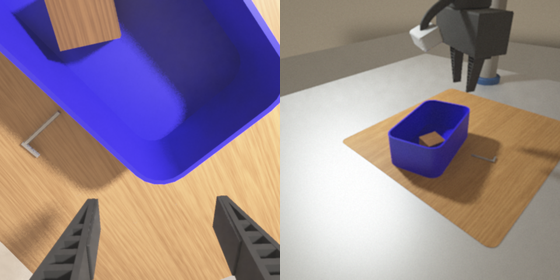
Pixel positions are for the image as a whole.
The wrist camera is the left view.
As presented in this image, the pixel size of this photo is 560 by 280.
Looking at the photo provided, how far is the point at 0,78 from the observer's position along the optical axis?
0.204 m

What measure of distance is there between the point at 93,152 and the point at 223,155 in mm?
119

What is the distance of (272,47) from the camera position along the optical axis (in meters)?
0.141

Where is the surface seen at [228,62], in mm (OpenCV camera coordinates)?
(69, -61, 204)

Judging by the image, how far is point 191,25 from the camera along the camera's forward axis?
19.2 centimetres

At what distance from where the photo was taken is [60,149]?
23.2 centimetres

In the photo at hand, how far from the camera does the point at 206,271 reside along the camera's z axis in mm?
305

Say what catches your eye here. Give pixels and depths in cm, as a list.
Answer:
- block [83,21]: 15.4 cm
- bin [150,75]: 20.6 cm
- hex key [38,131]: 22.0 cm

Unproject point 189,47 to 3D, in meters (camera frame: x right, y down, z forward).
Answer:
(0.037, -0.070, 0.198)

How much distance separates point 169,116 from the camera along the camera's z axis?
220mm

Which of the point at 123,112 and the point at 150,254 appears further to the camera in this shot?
the point at 150,254

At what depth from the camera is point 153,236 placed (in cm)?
27.9

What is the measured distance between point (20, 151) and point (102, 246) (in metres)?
0.134

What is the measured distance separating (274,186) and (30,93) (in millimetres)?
241

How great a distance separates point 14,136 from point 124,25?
130 mm

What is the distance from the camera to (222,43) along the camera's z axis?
7.81 inches
